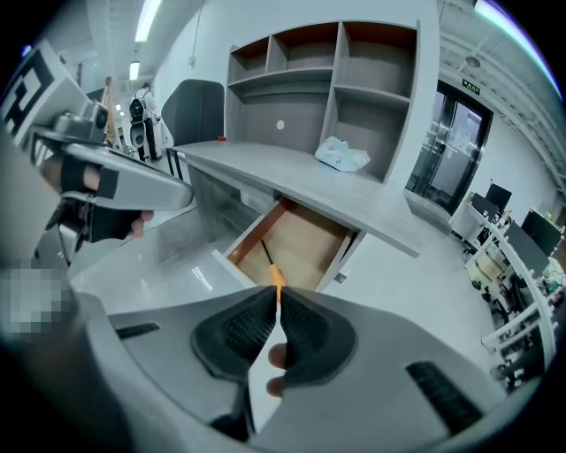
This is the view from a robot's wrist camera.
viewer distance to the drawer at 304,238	32.6 centimeters
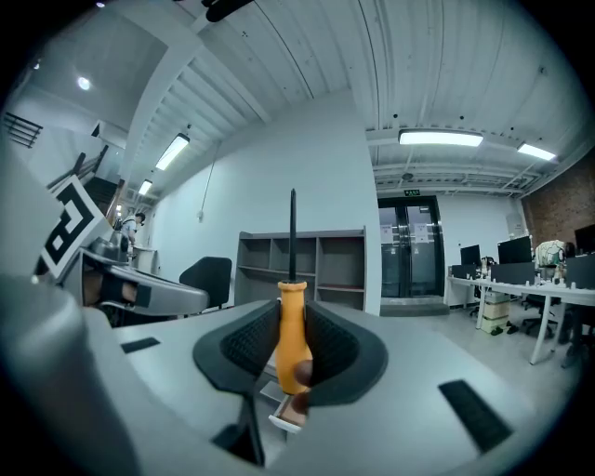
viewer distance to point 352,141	91.3 centimeters
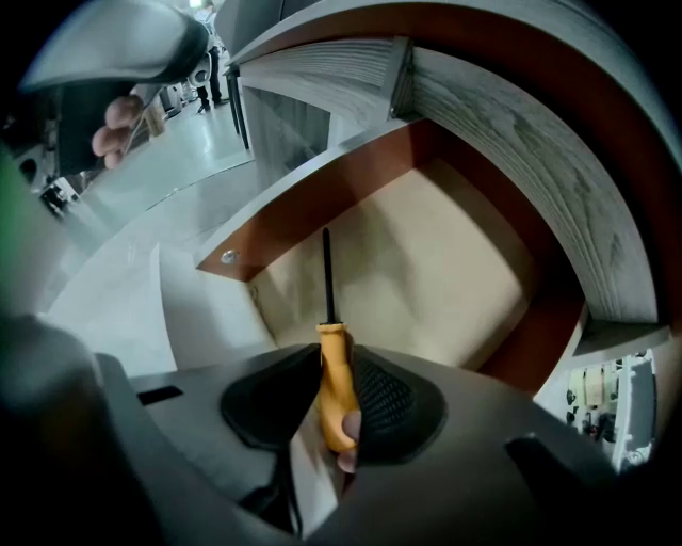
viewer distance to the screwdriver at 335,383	9.5 centimeters
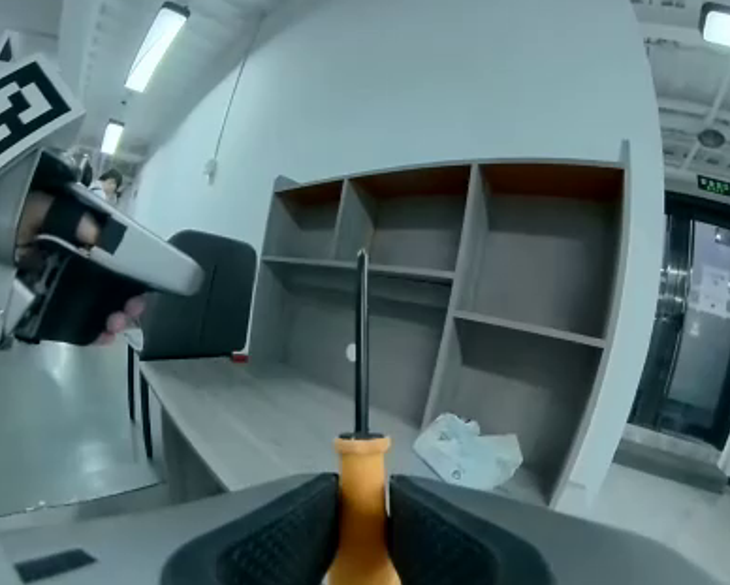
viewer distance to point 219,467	32.9 centimeters
